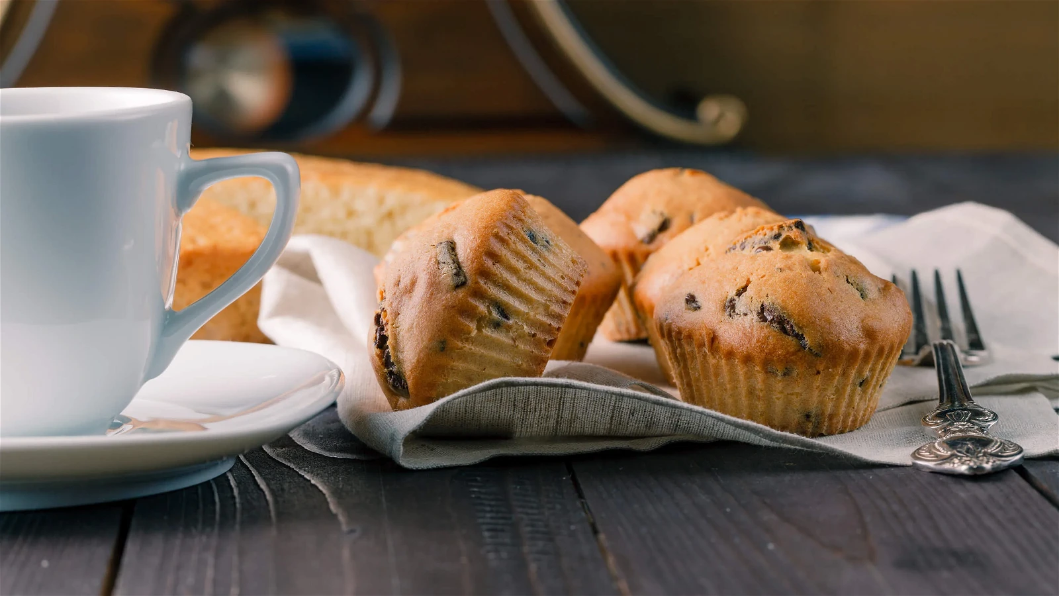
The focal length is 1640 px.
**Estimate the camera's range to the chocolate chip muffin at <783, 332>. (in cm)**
41.3 cm

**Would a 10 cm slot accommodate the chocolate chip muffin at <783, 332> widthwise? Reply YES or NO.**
YES

